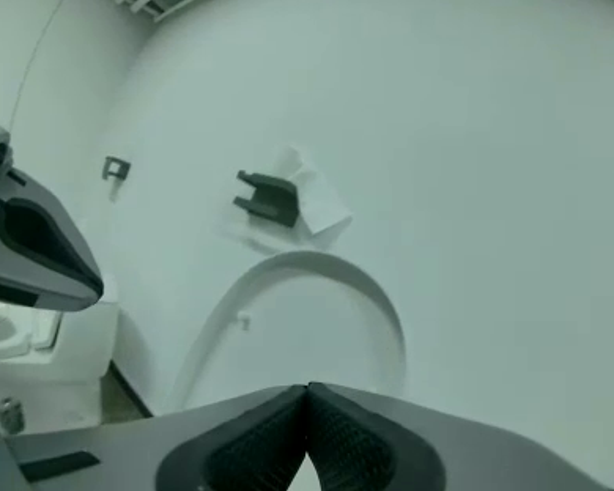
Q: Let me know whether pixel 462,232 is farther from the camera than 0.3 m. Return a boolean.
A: True
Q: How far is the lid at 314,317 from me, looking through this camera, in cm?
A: 38.6 cm.
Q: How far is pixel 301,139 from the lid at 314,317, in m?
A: 0.506 m.
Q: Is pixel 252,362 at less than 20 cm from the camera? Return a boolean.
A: False
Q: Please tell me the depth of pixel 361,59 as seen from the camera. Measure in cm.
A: 63.0 cm.
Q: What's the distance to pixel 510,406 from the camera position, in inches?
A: 13.3 in.
